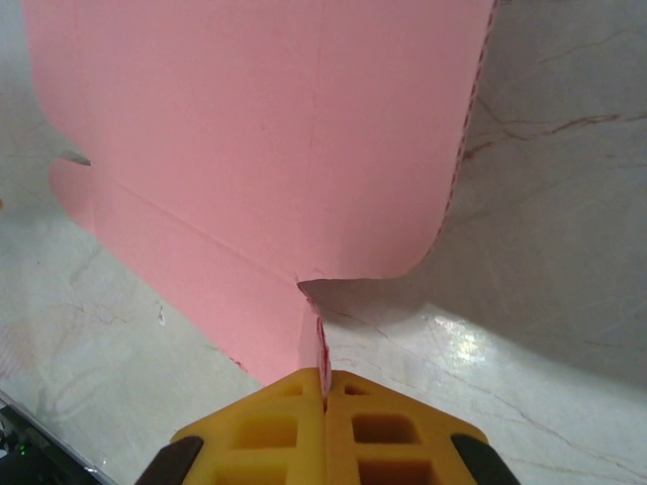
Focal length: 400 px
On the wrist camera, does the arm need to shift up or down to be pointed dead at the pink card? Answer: Should be up.
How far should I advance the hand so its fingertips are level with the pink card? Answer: 0.055 m from the fingertips.
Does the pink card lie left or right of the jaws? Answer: I'd say left.
